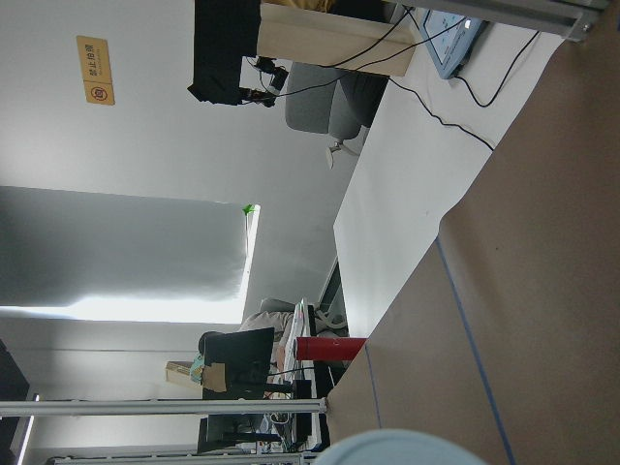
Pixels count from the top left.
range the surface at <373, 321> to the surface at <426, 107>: 24.0 inches
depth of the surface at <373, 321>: 51.0 inches
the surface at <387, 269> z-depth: 48.0 inches
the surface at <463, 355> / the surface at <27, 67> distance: 107.6 inches
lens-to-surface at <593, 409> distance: 17.0 inches
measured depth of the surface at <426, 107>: 41.6 inches
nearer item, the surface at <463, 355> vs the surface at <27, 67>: The surface at <463, 355>
